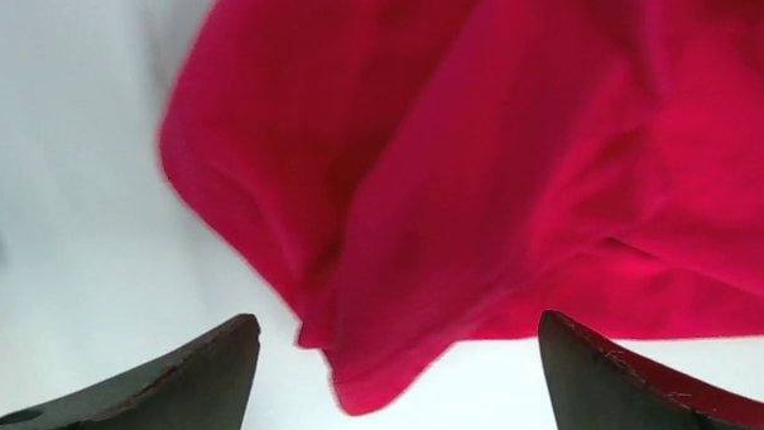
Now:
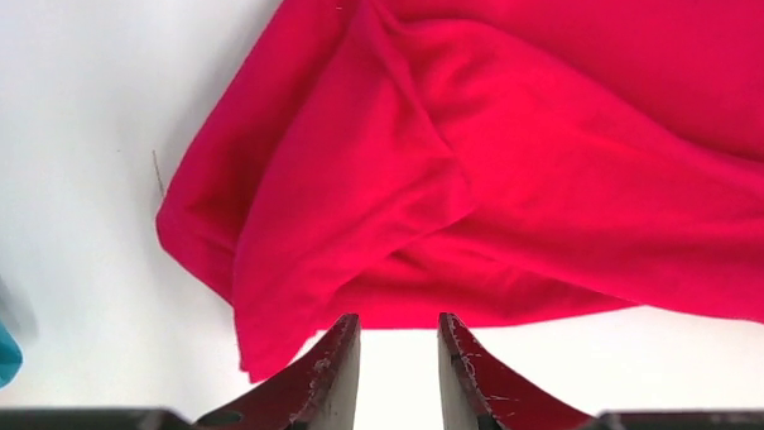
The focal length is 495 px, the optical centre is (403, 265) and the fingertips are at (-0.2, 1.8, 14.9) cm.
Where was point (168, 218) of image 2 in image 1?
[175, 133]
